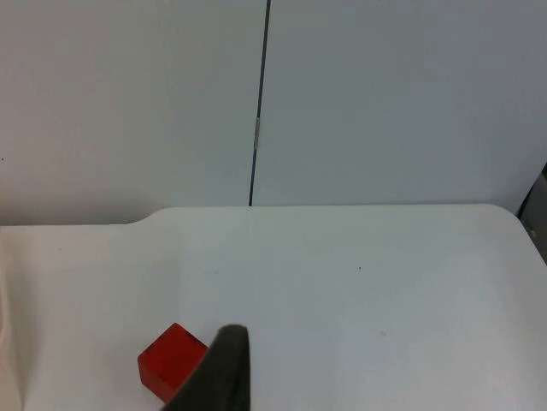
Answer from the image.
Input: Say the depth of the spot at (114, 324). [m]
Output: 0.556 m.
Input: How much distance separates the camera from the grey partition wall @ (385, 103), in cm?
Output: 59.8 cm.
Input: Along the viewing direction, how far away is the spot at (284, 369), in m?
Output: 0.535 m.
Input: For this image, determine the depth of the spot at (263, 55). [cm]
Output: 53.4 cm.
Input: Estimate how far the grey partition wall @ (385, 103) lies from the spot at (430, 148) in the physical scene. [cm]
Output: 10.3 cm.
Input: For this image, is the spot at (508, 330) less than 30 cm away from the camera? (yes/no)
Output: No.
